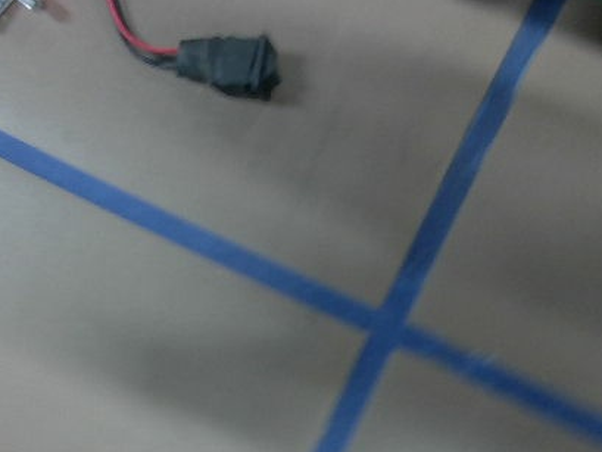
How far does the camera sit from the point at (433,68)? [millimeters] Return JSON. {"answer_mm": 251}
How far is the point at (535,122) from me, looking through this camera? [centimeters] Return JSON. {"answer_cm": 25}
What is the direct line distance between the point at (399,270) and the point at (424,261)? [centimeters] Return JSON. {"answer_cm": 1}
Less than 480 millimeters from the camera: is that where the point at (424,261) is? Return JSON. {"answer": true}
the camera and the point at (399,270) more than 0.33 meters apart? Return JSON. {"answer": false}
